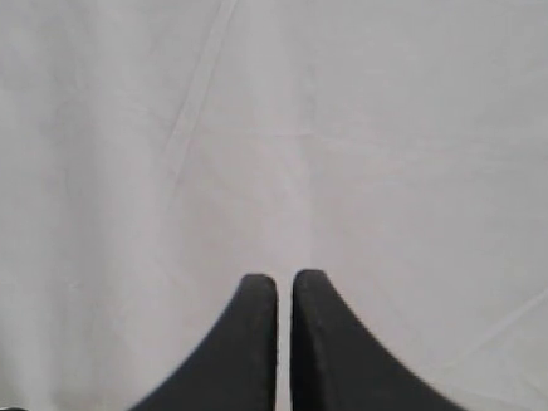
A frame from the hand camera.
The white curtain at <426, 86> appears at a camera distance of 63.2 cm.
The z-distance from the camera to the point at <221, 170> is 69.9 cm.
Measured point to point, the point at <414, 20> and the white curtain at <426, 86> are 6.7 cm apart.
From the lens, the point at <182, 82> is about 68.9 cm away.
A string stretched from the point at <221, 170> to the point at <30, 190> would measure 25.0 cm.
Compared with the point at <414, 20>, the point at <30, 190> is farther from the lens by 14.1 cm.
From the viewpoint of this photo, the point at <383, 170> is 65.7 cm away.
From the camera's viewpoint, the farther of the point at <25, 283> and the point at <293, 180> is the point at <25, 283>.
